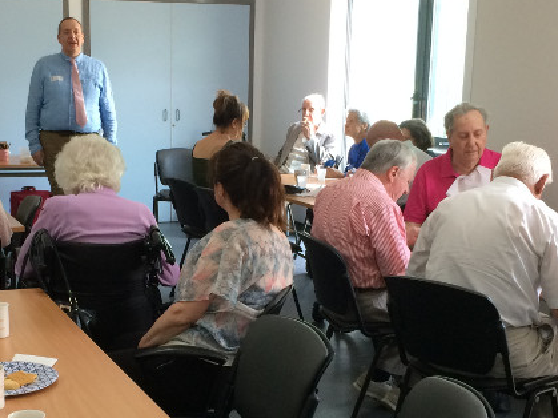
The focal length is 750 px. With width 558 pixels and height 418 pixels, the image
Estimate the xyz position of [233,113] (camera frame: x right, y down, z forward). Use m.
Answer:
(-0.34, -0.71, 5.58)

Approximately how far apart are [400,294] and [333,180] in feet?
9.37

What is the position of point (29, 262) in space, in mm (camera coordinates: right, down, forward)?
(-1024, 223, 3012)

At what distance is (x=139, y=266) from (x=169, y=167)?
3846 mm

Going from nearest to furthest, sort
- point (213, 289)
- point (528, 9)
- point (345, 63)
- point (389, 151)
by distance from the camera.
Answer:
point (213, 289), point (389, 151), point (528, 9), point (345, 63)

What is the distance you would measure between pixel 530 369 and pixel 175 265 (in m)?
1.44

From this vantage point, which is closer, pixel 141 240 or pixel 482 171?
pixel 141 240

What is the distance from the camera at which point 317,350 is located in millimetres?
2049

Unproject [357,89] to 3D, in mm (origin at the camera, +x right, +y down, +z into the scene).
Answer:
(795, -1221, 7824)

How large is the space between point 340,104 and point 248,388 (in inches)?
228

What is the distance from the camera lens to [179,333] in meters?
2.62

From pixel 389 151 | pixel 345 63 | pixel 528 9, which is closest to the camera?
pixel 389 151

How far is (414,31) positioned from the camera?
704 cm

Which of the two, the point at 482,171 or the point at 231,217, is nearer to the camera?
the point at 231,217

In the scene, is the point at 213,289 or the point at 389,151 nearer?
the point at 213,289

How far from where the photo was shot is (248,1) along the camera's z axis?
8512mm

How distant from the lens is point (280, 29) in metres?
8.35

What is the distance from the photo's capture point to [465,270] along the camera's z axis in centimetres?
291

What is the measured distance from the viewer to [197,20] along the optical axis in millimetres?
8258

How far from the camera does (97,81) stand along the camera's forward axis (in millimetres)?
5849

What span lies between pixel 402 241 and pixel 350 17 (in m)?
4.57

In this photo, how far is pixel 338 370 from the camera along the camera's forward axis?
4115 millimetres

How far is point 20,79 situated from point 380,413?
553cm
